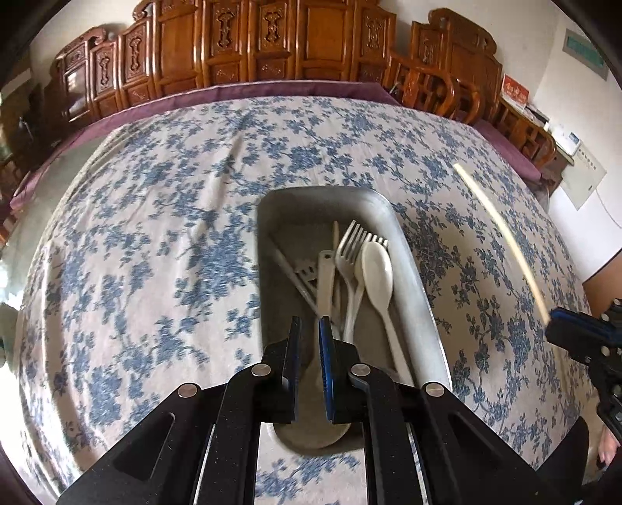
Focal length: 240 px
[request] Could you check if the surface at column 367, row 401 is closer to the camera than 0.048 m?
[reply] no
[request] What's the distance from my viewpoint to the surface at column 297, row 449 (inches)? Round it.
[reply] roughly 4 in
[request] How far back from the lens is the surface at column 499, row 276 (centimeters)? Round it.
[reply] roughly 25 cm
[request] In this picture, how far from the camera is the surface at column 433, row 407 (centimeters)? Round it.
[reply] roughly 6 cm
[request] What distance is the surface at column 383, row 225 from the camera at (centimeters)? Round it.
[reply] roughly 22 cm
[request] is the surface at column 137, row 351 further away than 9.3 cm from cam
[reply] yes
